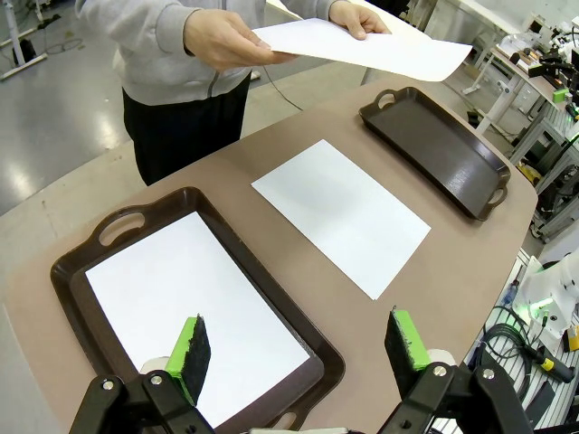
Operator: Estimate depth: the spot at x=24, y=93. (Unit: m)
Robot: 1.85m
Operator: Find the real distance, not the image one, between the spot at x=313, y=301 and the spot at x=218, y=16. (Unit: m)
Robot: 0.42m
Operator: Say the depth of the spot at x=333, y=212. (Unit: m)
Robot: 0.59m
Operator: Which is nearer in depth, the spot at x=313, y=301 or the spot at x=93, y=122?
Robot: The spot at x=313, y=301
